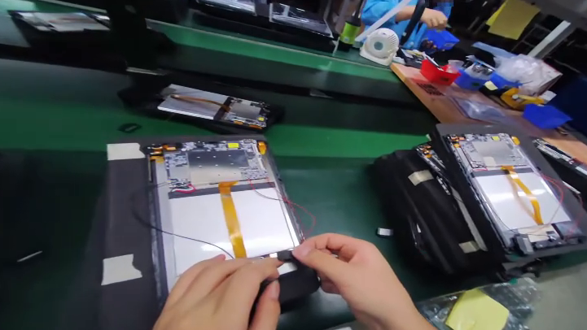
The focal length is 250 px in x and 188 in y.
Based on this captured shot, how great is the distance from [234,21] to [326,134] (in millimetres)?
726

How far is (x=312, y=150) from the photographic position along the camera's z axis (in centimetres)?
54.8

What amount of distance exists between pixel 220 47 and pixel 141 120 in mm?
439

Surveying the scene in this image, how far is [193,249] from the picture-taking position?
1087 mm

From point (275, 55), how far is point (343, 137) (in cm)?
47.9

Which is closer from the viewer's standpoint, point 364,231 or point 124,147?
point 124,147

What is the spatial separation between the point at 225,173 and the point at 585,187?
51.6 cm

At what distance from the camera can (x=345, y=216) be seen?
43.4 cm

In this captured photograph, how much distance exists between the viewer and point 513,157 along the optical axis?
0.291m

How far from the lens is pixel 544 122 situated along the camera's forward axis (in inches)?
30.89

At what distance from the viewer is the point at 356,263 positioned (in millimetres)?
212

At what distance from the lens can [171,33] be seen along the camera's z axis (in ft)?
2.490

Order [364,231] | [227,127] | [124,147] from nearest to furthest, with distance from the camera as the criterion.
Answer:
[124,147], [364,231], [227,127]

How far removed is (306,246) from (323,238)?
27mm

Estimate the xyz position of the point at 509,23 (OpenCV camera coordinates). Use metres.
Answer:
(0.768, -0.683, 0.787)

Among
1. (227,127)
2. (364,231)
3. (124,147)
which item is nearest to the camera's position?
(124,147)

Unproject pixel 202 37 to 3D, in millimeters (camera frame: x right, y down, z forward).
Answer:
(-240, -462, 783)

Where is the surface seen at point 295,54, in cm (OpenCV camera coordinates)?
(1.2, -48.9, 88.1)

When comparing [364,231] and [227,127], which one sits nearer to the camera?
[364,231]

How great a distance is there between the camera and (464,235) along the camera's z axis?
0.289 m

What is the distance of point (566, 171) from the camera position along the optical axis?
32.0 cm

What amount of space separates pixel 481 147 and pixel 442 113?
51.2 cm
